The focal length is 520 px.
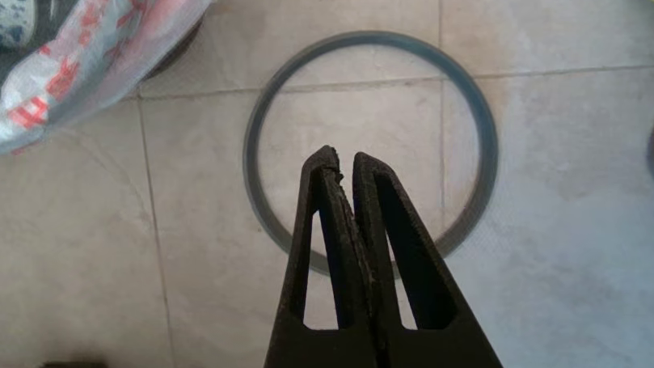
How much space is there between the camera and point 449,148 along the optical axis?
21.38 inches

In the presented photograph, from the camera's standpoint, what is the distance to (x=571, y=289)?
58.0 centimetres

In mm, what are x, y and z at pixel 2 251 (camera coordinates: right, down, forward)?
(-356, 74, 554)

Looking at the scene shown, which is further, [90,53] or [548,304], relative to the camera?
[548,304]

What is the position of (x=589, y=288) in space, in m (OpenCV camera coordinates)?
(0.289, 0.115, 0.580)

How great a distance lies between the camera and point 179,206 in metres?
0.55

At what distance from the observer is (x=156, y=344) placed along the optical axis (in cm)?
58.0

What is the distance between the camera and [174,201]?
0.55m

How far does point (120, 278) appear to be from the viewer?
1.847ft

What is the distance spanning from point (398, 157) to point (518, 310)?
8.70 inches

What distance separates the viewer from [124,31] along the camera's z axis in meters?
0.26

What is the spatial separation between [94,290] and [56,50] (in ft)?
1.24

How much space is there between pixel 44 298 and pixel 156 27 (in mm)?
425

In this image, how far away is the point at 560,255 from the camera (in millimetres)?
572

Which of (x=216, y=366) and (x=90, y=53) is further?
(x=216, y=366)

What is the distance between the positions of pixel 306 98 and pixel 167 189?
175 mm

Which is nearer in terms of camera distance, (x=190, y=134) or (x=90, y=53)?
(x=90, y=53)

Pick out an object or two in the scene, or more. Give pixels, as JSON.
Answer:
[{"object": "bin", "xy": [170, 55]}, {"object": "hoop", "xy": [368, 147]}]
